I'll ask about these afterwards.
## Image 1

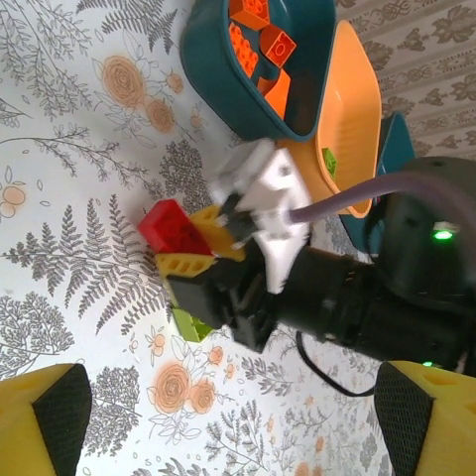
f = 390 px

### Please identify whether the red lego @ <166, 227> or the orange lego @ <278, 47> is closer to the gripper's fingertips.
the red lego

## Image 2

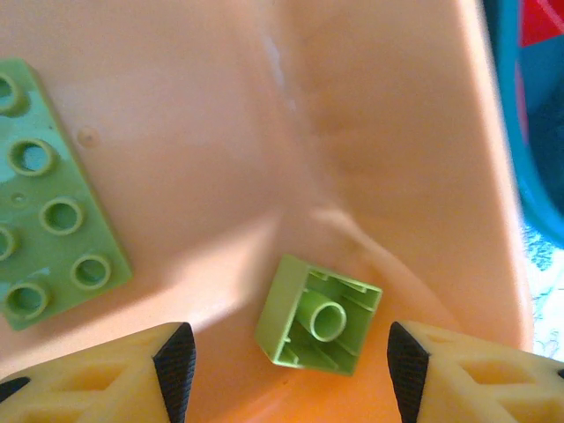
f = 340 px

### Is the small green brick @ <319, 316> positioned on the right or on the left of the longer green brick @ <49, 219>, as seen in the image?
right

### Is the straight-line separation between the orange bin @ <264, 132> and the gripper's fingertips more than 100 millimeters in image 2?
no

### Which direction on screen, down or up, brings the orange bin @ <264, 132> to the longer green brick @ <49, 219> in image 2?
down

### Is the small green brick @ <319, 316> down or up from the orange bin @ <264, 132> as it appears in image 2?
down

